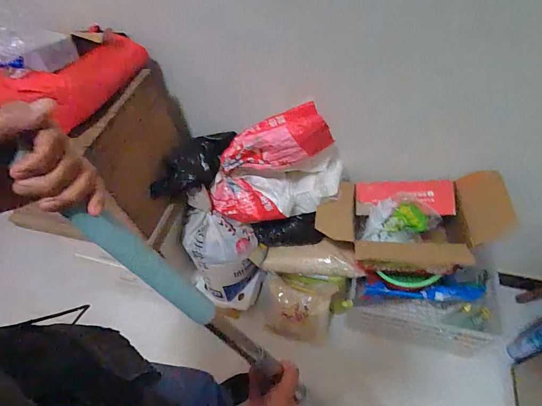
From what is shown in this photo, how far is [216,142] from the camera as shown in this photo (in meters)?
1.058

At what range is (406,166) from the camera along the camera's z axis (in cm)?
115.9

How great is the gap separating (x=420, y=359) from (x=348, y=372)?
0.839 ft

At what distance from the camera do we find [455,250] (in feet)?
3.286

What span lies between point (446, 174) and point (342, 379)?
83.4 centimetres

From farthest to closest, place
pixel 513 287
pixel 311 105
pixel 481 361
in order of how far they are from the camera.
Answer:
pixel 513 287
pixel 481 361
pixel 311 105

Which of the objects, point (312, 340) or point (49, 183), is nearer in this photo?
point (49, 183)

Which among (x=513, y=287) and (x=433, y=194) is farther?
(x=513, y=287)

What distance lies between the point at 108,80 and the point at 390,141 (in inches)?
35.62

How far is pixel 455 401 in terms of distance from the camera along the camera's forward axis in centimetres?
106.2

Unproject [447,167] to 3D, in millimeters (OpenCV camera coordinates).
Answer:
(623, -127, 1140)

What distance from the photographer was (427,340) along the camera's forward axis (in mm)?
1134

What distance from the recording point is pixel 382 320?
3.911 feet

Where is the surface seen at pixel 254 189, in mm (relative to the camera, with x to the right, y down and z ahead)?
(-52, -42, 1028)

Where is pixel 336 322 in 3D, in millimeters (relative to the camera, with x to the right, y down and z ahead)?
(249, 458, 1232)

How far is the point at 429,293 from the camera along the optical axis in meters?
1.166

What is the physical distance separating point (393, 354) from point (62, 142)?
48.88 inches

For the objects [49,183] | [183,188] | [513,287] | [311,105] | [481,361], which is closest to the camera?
[49,183]

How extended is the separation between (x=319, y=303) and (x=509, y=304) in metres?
0.782

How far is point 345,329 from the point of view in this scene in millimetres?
1221

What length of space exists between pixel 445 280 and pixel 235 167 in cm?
85.8

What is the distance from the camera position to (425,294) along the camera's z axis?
3.844 feet

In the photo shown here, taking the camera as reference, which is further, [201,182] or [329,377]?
[329,377]
